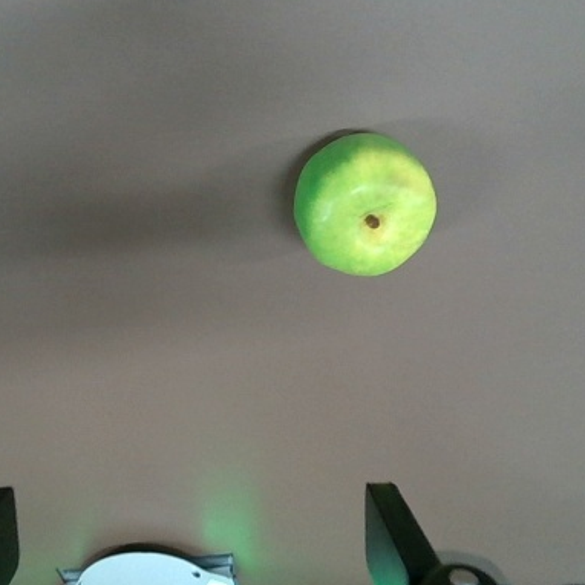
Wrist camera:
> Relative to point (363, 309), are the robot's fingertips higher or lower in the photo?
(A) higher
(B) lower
B
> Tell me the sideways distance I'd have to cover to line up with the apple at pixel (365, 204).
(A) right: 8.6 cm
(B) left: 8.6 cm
A
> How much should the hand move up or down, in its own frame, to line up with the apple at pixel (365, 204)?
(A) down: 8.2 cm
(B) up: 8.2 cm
B
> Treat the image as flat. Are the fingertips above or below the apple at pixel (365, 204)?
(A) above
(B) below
B
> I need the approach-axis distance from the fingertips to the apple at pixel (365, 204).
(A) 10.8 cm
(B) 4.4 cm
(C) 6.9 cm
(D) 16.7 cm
D
